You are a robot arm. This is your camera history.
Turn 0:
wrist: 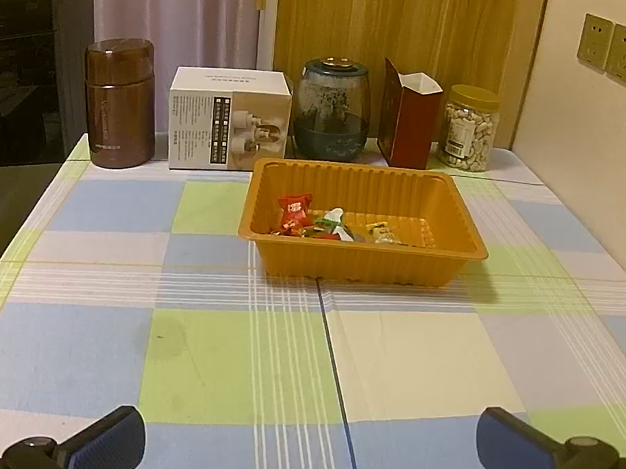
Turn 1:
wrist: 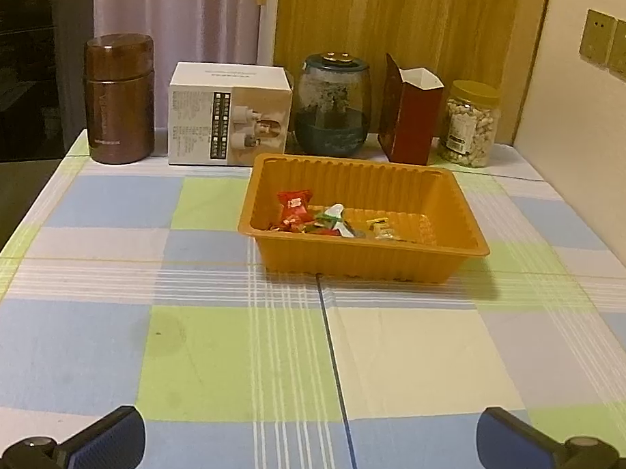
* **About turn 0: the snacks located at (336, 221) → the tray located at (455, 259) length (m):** 0.165
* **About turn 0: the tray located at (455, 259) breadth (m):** 0.275
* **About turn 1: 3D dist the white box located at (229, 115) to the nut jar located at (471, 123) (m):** 0.412
